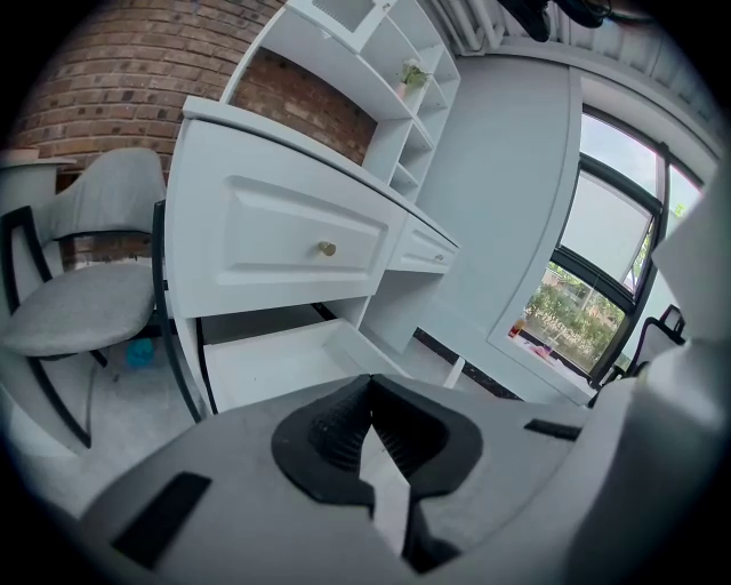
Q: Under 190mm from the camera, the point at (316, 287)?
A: no
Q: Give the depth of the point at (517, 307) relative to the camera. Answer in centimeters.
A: 88.2cm
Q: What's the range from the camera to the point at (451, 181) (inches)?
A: 40.0in
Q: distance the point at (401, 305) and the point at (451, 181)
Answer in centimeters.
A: 93.7cm
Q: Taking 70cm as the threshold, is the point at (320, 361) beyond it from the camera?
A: no
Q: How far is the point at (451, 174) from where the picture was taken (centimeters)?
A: 100.4cm
